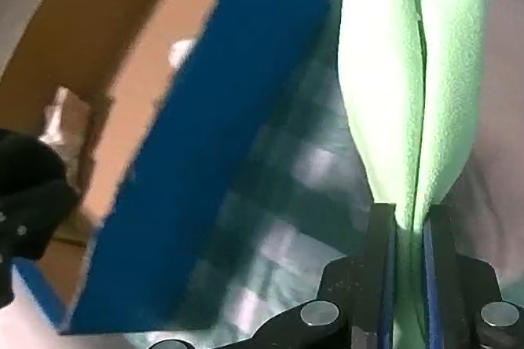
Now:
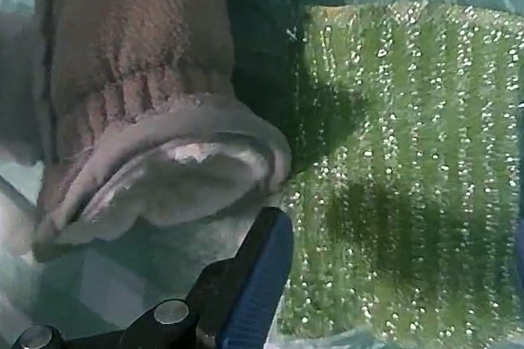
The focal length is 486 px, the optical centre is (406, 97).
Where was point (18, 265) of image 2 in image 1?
hidden
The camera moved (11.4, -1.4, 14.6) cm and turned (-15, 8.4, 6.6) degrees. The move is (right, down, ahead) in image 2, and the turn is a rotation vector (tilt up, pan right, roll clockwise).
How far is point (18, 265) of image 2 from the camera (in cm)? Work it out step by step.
Same point in image 1: hidden, so can't triangulate
Depth by eye: about 16.7 cm
